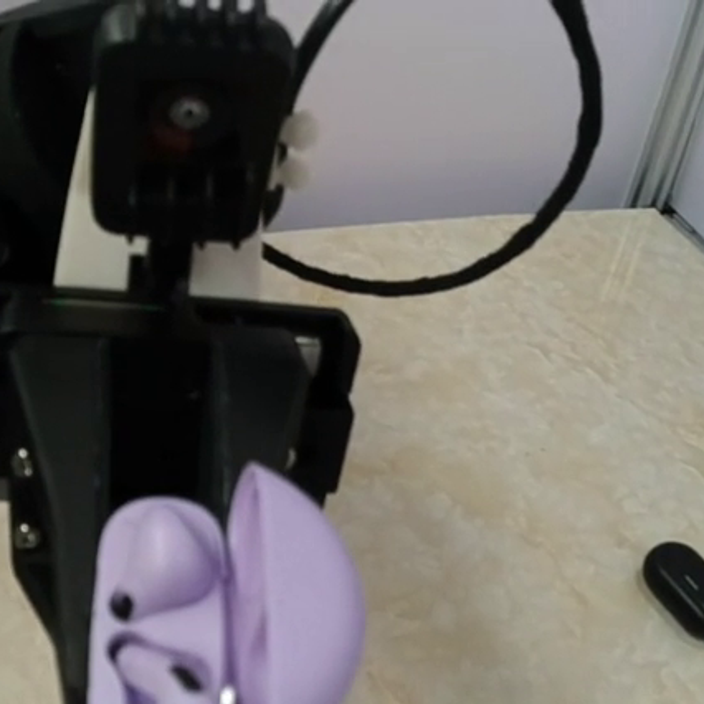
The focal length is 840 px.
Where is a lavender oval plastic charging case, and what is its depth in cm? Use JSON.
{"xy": [271, 635], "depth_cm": 10.8}
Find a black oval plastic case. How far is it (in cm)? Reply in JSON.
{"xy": [683, 582], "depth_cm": 44.1}
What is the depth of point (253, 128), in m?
0.149
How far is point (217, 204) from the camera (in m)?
0.160
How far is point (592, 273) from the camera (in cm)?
71.8
